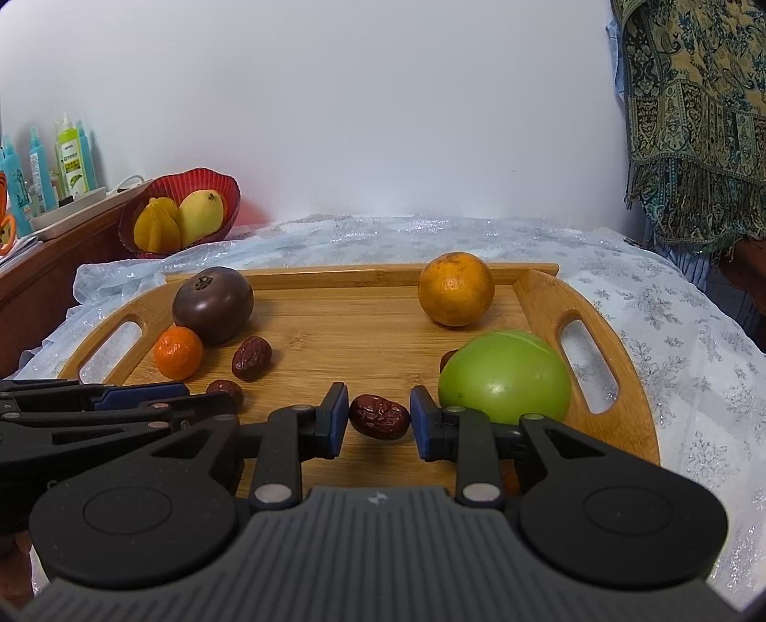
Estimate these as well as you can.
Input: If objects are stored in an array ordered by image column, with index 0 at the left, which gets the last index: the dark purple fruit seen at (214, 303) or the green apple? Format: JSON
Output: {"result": "the green apple"}
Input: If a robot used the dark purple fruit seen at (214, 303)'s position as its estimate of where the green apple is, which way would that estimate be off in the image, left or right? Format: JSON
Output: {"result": "left"}
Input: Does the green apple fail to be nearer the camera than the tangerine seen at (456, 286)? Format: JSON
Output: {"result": "no"}
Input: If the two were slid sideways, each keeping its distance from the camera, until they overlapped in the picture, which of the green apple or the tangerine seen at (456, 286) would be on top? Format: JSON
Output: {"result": "the green apple"}
